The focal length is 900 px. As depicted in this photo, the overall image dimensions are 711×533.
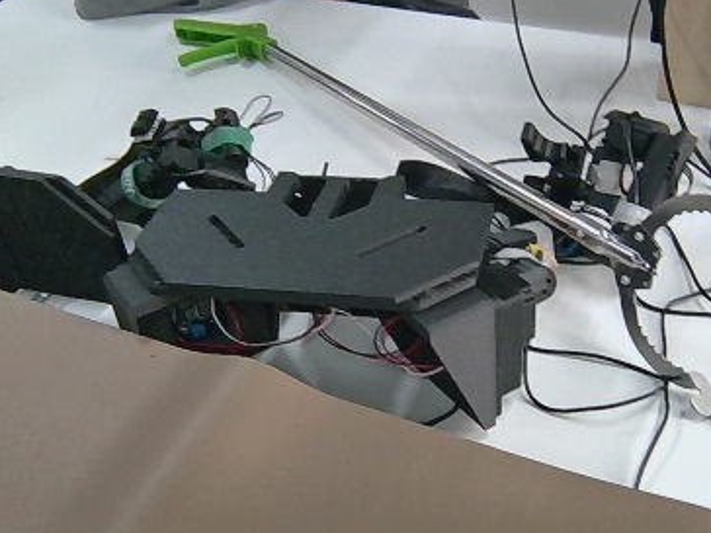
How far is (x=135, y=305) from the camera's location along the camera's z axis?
2.004ft

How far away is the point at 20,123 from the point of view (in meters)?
1.071

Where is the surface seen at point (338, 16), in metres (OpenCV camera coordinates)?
(-0.020, -0.324, 1.201)

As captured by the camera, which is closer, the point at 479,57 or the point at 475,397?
the point at 475,397

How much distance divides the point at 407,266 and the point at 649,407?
8.30 inches

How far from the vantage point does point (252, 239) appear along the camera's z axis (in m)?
0.635

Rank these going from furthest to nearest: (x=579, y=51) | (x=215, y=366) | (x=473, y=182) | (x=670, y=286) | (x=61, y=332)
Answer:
1. (x=579, y=51)
2. (x=473, y=182)
3. (x=670, y=286)
4. (x=61, y=332)
5. (x=215, y=366)

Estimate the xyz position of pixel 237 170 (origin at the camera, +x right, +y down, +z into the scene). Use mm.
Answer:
(-100, -81, 793)

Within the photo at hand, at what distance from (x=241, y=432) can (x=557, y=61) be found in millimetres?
681

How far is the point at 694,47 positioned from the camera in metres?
0.891

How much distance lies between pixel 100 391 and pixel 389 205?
0.765 feet

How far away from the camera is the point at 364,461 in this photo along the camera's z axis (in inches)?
19.77

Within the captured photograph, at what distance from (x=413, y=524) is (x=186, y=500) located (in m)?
0.127

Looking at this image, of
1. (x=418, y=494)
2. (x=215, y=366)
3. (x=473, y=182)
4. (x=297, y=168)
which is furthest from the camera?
(x=297, y=168)

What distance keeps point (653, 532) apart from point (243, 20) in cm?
95.8

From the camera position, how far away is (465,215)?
0.633 meters

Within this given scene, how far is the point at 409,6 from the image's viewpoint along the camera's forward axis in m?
1.409

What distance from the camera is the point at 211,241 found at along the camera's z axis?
638mm

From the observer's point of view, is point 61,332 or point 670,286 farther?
point 670,286

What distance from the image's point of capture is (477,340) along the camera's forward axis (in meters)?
0.578

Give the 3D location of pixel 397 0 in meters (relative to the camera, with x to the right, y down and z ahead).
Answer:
(0.066, -0.408, 1.418)

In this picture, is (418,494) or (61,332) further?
(61,332)

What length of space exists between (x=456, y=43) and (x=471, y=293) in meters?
0.604
